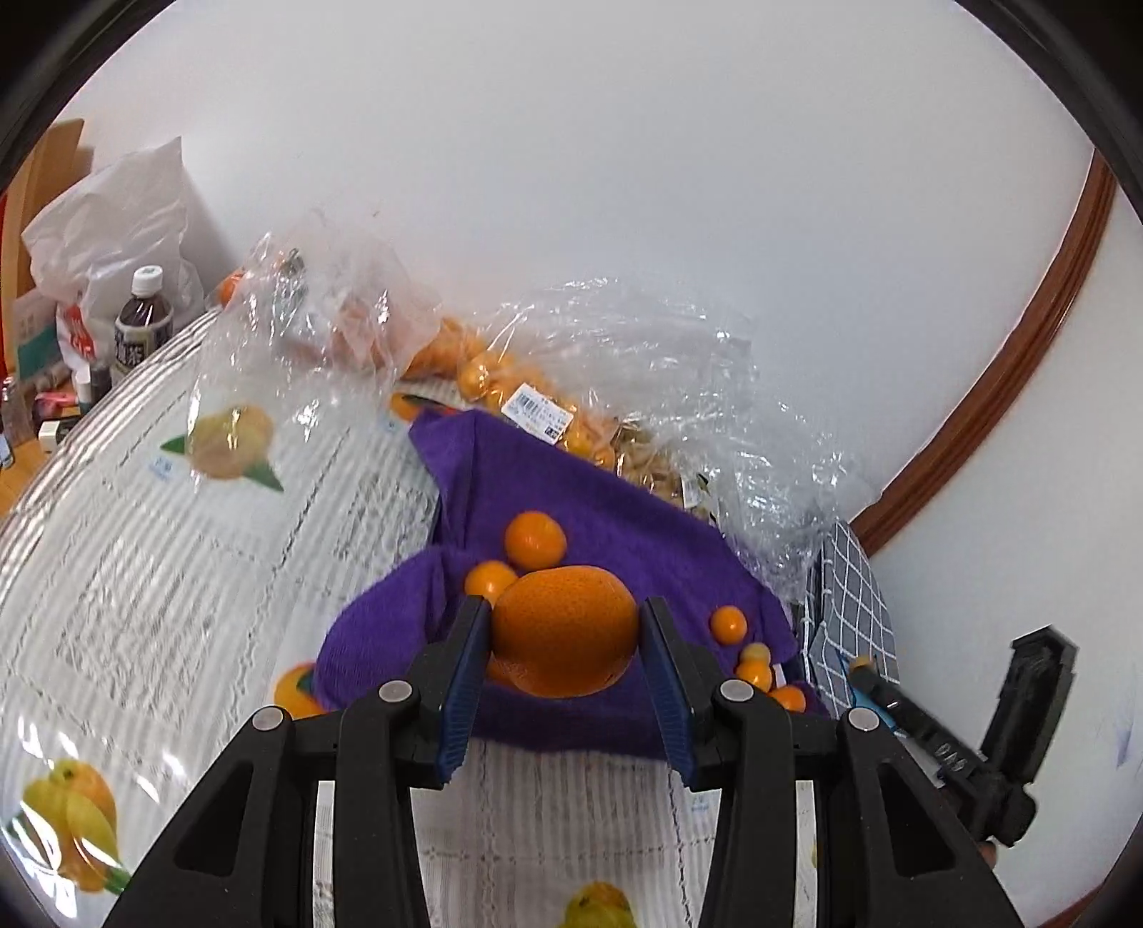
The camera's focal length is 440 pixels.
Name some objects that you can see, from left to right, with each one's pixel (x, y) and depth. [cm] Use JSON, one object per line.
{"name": "clear plastic bag", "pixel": [320, 324], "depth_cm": 25.2}
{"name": "purple towel", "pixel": [487, 471], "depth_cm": 31.7}
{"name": "clear plastic bag", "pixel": [652, 391], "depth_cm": 44.6}
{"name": "black grid-patterned bag", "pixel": [845, 617], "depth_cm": 45.9}

